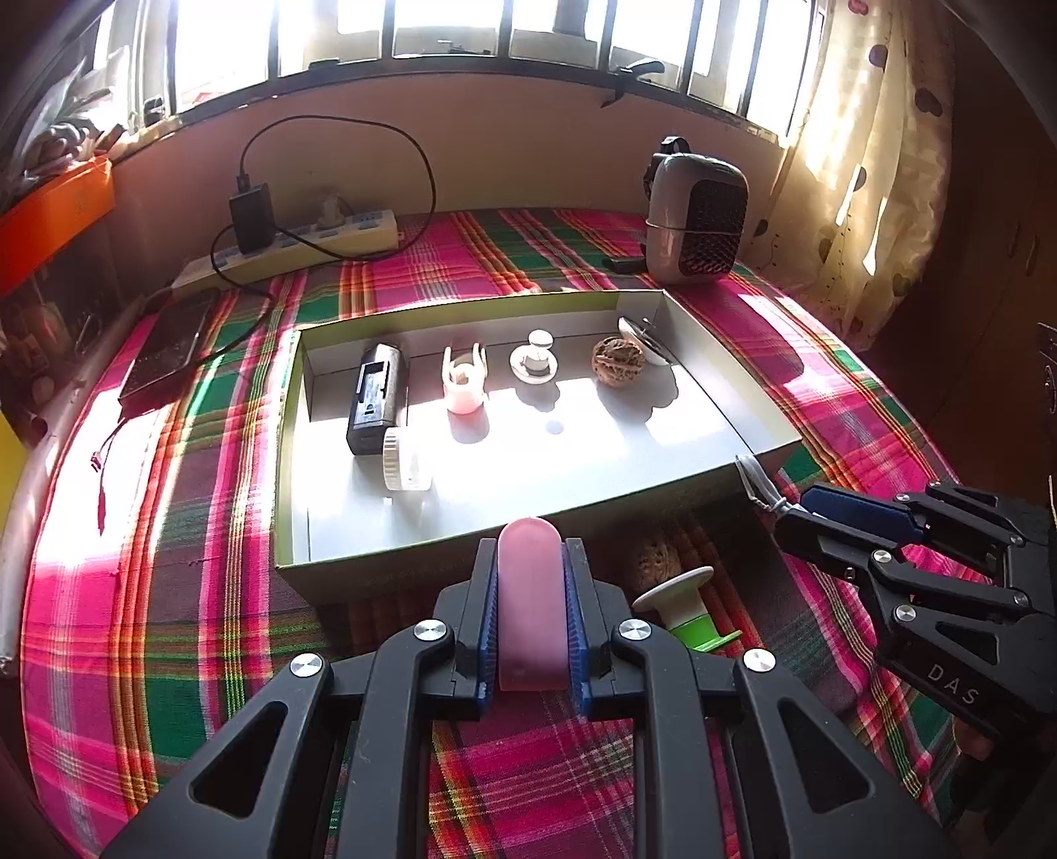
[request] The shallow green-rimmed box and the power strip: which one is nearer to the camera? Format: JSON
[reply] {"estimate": "shallow green-rimmed box"}
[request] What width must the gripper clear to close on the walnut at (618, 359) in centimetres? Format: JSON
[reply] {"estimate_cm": 3.0}
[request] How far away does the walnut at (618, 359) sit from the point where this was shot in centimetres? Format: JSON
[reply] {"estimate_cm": 22.2}
